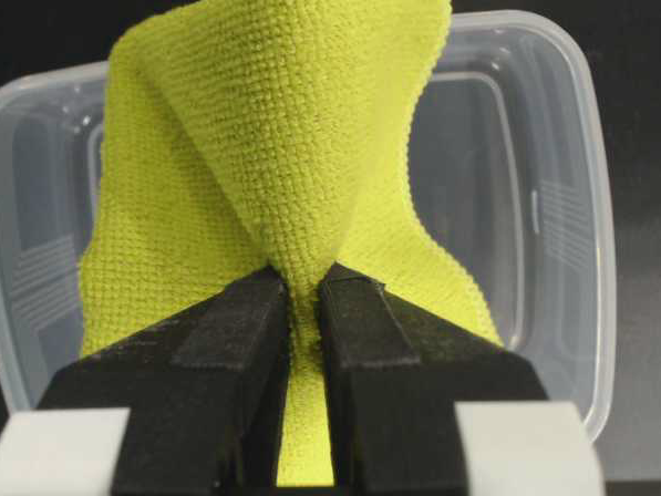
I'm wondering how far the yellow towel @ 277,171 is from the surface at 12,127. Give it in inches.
~6.1 inches.

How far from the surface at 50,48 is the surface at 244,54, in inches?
~7.0 inches.

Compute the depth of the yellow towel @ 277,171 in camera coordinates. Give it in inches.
~5.7 inches.

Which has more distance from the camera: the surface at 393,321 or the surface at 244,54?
The surface at 244,54.

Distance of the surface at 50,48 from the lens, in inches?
~11.3 inches.

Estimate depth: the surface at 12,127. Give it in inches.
~10.0 inches.

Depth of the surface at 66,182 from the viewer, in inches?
~11.1 inches.

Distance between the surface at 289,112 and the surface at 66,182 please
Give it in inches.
~6.7 inches.

